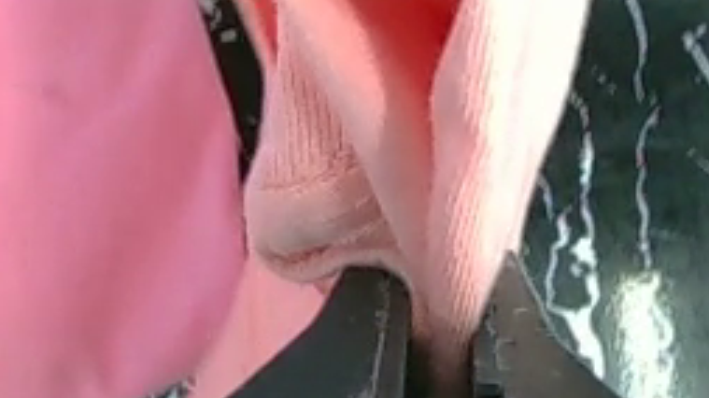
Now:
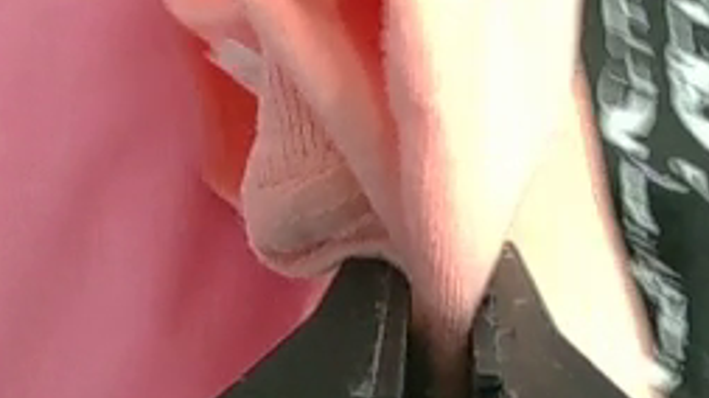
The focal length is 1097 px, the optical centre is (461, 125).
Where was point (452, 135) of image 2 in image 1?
moved
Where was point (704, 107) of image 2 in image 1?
out of view
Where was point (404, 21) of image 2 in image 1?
moved
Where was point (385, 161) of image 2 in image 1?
moved
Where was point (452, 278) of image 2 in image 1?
moved
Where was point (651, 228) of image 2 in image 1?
hidden
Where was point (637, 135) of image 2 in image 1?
out of view
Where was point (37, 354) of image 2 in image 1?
out of view
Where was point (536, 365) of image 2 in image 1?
on the gripper
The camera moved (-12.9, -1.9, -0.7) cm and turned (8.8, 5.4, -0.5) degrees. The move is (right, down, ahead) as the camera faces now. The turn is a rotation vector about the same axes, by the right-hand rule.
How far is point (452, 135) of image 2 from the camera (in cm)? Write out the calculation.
In image 1: it moved, so can't triangulate
Depth by eye ≈ 11.2 cm
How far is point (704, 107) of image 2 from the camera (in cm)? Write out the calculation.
In image 1: out of view, so can't triangulate
Depth by eye ≈ 46.2 cm
